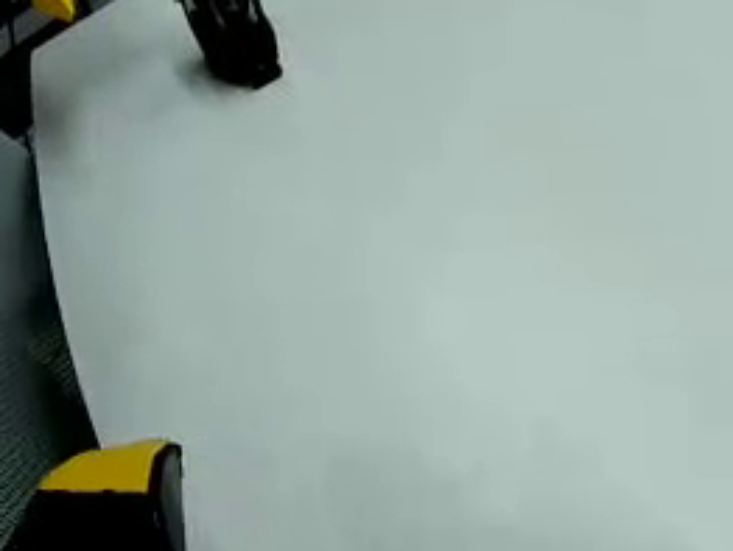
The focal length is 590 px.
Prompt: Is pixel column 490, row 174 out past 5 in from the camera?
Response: yes

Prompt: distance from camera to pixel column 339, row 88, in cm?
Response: roughly 36.2 cm

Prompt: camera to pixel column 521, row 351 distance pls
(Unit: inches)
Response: roughly 8.6 in

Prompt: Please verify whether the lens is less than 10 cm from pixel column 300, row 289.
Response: no

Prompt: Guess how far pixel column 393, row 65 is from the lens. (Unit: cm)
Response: roughly 36.4 cm

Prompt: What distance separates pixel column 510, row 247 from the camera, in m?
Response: roughly 0.251 m

